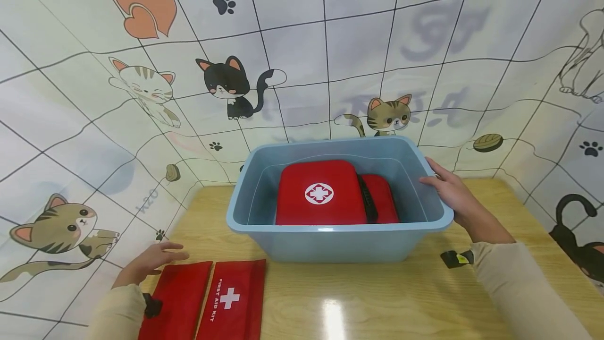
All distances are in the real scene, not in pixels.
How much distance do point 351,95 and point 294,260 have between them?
1.508ft

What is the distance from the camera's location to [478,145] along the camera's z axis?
0.604 m

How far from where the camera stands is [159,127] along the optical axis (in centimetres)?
60.5

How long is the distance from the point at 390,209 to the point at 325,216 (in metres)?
0.177

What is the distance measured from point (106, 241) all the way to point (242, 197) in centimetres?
31.6

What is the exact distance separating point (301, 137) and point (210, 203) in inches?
15.94

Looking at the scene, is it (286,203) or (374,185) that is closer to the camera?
(286,203)

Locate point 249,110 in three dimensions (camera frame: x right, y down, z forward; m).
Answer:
(-0.122, -0.167, 0.555)

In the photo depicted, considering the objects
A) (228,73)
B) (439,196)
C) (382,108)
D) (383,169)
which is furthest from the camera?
(383,169)

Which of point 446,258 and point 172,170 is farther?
point 172,170

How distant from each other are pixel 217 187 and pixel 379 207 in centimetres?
56.2

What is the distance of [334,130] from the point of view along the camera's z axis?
23.59 inches

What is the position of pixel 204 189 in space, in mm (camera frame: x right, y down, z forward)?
(-337, 73, 801)

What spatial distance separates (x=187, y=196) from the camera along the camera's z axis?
75.2 centimetres

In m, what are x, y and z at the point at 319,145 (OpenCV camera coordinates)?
(0.057, -0.074, 0.589)

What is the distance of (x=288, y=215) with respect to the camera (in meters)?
0.492

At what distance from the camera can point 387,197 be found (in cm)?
55.8

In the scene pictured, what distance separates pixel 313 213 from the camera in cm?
48.5

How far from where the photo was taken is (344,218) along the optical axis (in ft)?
1.522

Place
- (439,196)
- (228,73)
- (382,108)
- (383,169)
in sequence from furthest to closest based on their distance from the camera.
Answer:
1. (383,169)
2. (382,108)
3. (228,73)
4. (439,196)

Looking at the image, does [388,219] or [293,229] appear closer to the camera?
[293,229]

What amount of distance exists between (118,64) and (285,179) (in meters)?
0.435

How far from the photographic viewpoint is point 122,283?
0.410 meters
